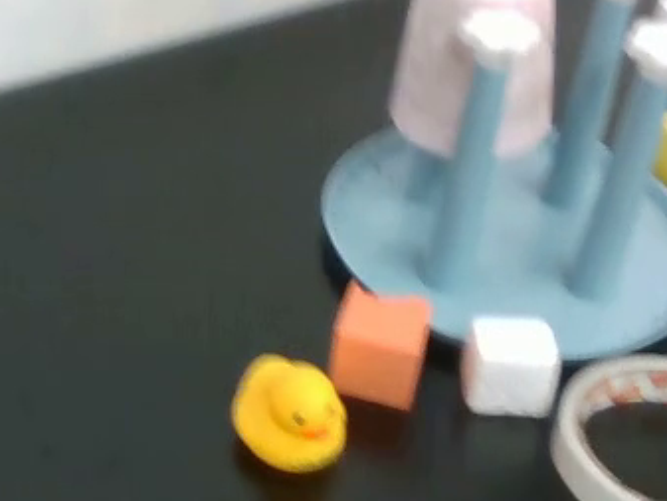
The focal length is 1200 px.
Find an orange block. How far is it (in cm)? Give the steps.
Pixel: (379, 333)
Opposite edges: (366, 400), (388, 297)
Apparent span = sqrt((388 - 366)**2 + (400 - 297)**2) = 105 px
Physical span ~ 4.7 cm
Depth = focal length * physical span / apparent span = 1200 * 4.7 / 105 = 53.7 cm
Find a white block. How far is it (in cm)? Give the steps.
Pixel: (509, 363)
Opposite edges: (462, 367), (559, 367)
Apparent span = 559 - 462 = 97 px
Physical span ~ 4.0 cm
Depth = focal length * physical span / apparent span = 1200 * 4.0 / 97 = 49.5 cm
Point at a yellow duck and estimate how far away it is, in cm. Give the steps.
Pixel: (285, 408)
Opposite edges: (234, 401), (346, 429)
Apparent span = sqrt((346 - 234)**2 + (429 - 401)**2) = 115 px
Physical span ~ 4.8 cm
Depth = focal length * physical span / apparent span = 1200 * 4.8 / 115 = 50.1 cm
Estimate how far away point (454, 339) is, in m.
0.565
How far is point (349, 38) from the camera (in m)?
0.791
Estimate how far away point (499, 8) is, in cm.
53.0
